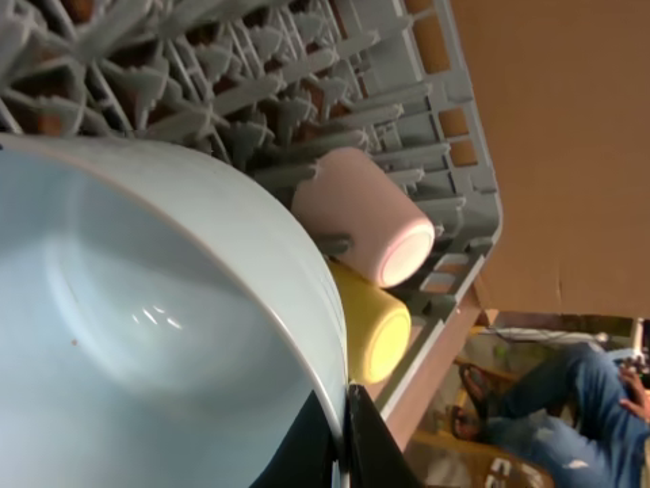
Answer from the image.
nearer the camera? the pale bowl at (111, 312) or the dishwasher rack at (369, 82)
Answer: pale bowl
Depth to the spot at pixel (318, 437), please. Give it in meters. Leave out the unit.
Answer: 0.068
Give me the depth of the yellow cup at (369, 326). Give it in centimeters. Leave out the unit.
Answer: 27.7
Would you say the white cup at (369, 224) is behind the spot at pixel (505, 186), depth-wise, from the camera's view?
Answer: No.
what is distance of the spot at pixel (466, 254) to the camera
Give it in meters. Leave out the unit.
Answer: 0.424
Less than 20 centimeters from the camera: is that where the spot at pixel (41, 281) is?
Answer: Yes.
